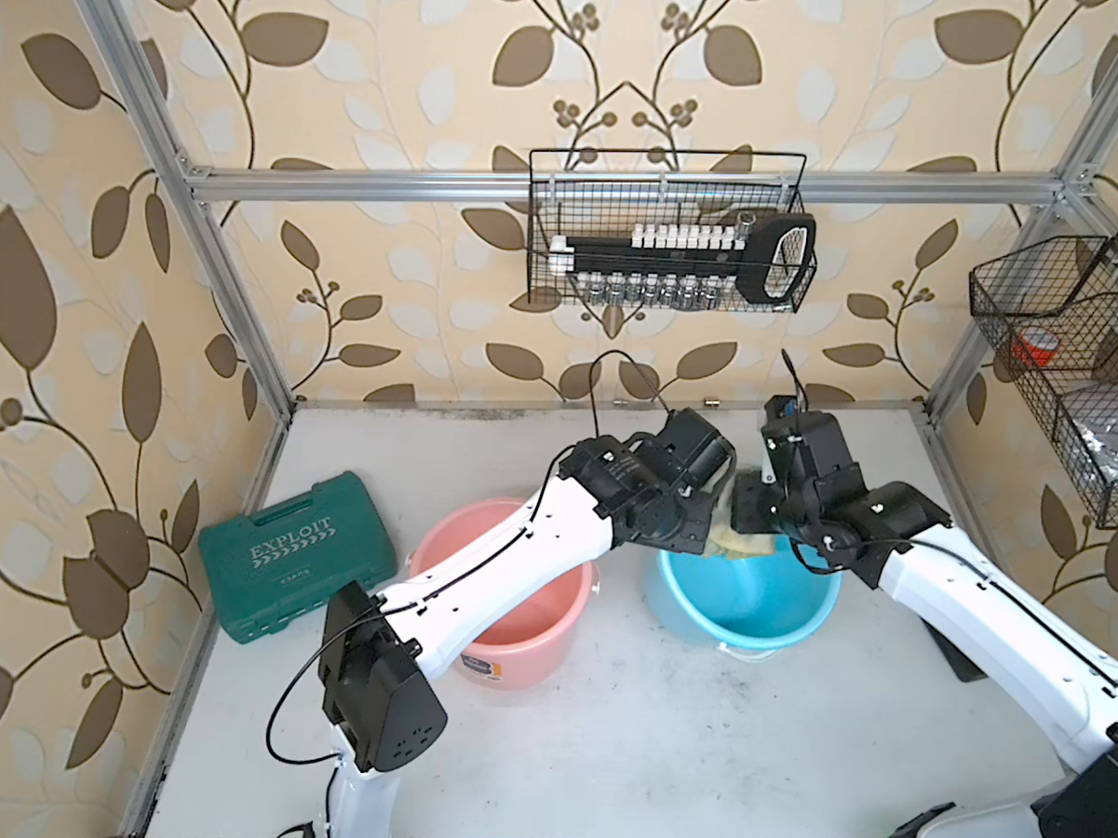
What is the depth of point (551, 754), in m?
0.856
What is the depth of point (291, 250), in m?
1.031
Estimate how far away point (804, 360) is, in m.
1.187
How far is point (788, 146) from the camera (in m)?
0.912
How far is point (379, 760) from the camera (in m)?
0.485
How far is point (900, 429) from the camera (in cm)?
120.8
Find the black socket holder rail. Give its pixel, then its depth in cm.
(693, 265), 87.1 cm
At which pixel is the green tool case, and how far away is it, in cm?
(268, 568), 96.2 cm
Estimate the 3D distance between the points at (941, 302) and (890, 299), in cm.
7.9
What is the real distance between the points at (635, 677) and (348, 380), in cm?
72.3
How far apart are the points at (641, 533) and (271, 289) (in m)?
0.820
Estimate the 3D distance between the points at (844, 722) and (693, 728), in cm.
19.3
